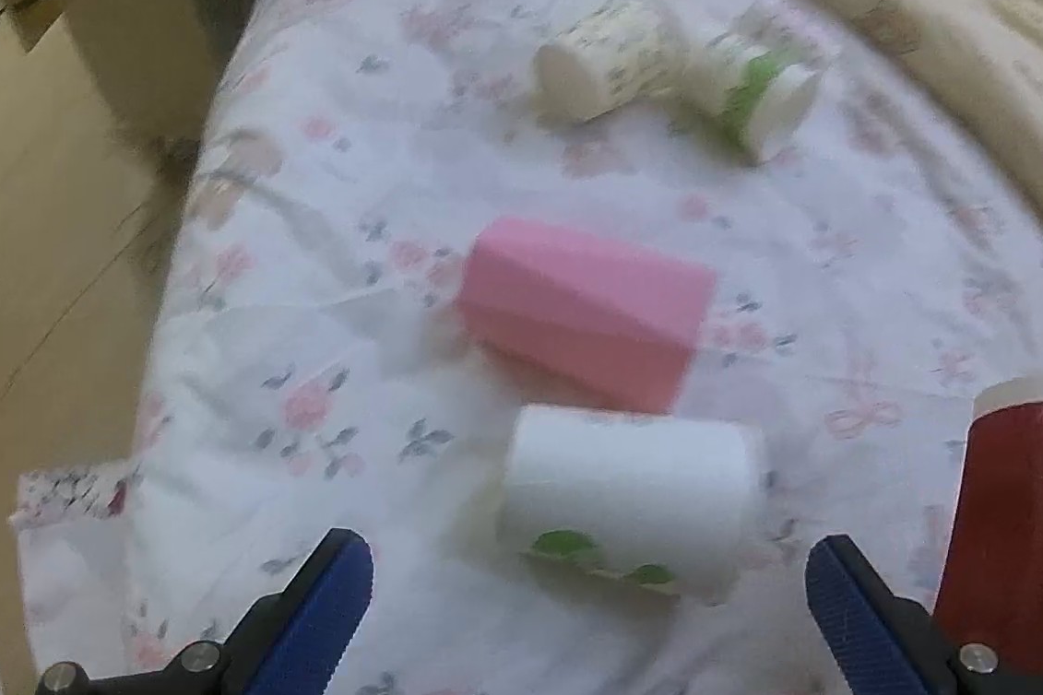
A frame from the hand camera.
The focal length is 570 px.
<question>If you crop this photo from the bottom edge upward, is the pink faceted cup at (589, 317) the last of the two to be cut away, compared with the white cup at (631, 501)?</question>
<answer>yes</answer>
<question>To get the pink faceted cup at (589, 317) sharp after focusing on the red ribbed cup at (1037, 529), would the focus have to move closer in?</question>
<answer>no</answer>
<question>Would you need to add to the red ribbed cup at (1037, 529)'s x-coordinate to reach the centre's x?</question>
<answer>no</answer>
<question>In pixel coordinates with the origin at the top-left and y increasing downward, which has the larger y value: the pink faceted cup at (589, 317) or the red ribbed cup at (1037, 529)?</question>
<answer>the red ribbed cup</answer>
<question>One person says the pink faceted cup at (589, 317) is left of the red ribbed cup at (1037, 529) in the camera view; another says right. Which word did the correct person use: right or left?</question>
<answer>left</answer>
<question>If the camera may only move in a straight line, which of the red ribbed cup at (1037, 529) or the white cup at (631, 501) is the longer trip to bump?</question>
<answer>the white cup</answer>
